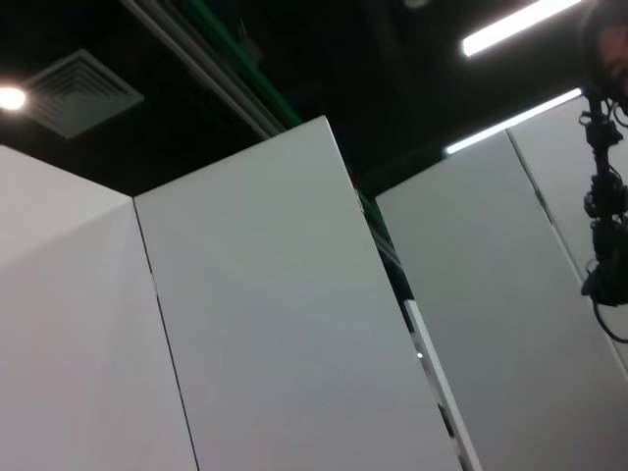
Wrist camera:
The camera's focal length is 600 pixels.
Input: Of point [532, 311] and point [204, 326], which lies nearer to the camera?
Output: point [204, 326]
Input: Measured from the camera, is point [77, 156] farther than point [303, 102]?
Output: No.
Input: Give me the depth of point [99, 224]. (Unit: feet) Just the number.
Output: 3.4
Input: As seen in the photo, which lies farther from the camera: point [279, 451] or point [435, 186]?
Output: point [435, 186]
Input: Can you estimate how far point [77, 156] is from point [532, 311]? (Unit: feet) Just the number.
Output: 10.4
